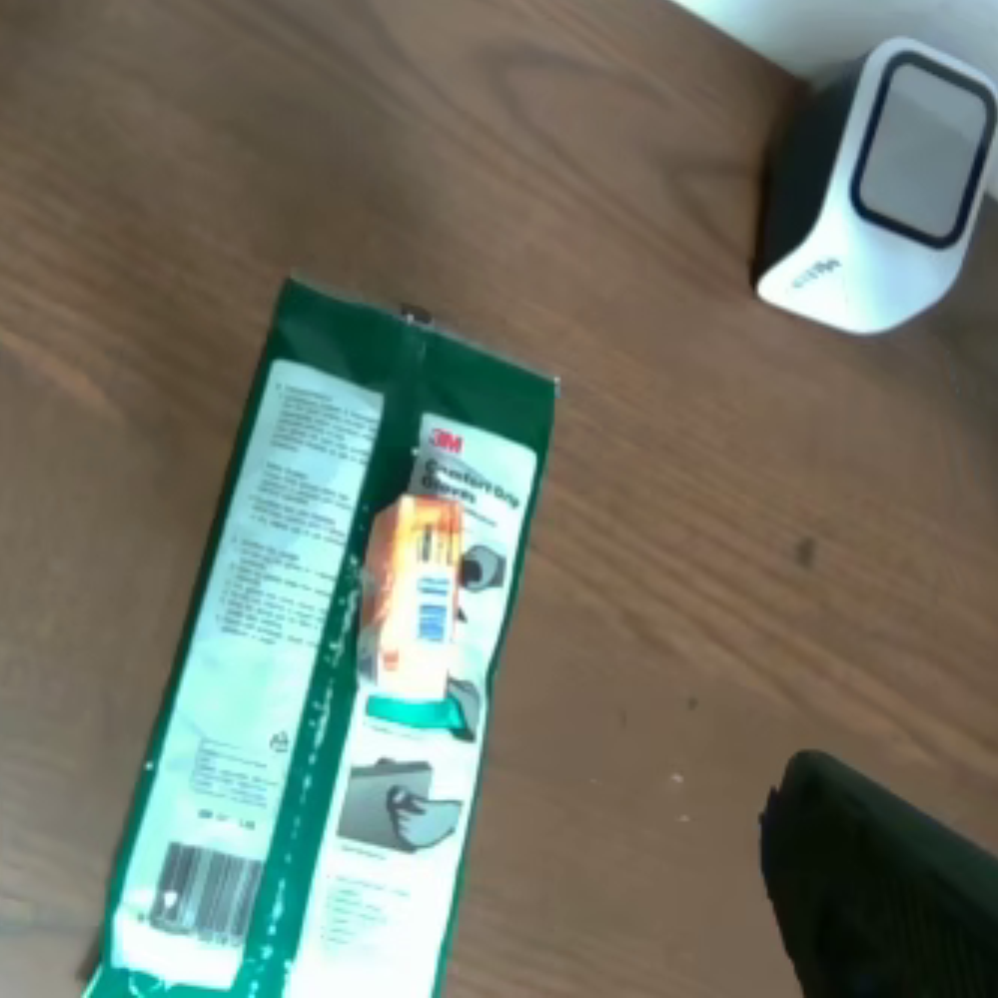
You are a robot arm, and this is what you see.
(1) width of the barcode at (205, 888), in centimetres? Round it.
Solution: Approximately 4 centimetres.
